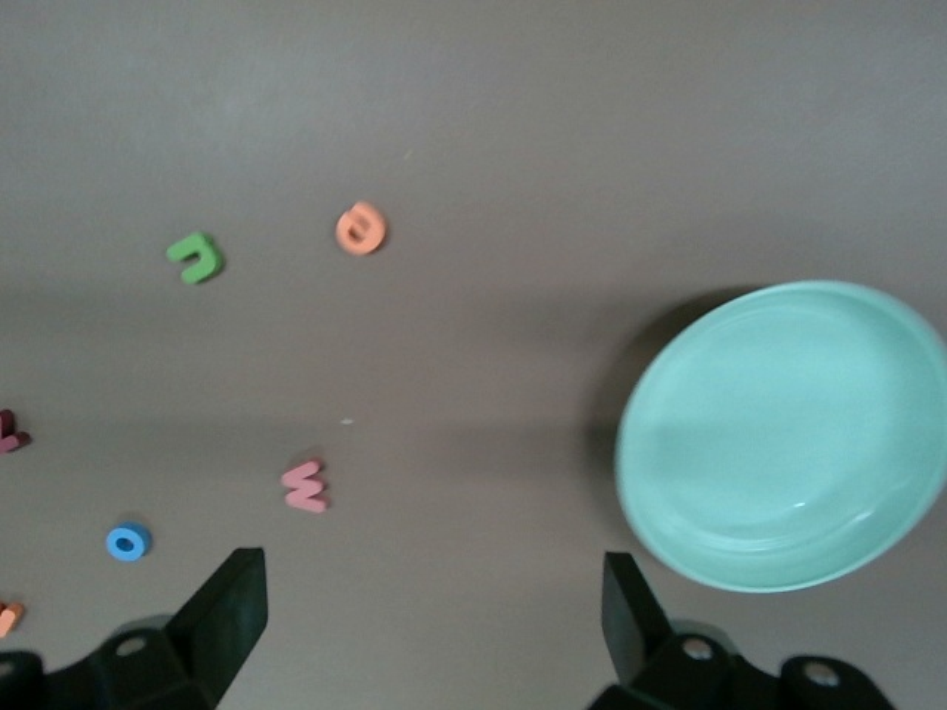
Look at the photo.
claw tip to the green plate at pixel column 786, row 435 distance = 0.28 m
